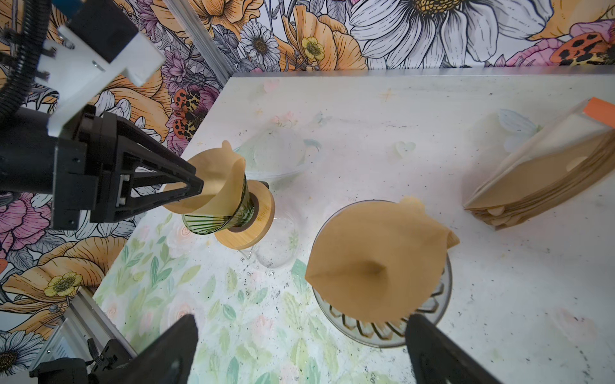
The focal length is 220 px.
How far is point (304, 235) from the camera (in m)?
0.401
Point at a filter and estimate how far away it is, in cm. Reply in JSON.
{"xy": [375, 262], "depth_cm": 22.6}
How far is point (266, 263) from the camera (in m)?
0.406
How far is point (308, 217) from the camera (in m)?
0.413
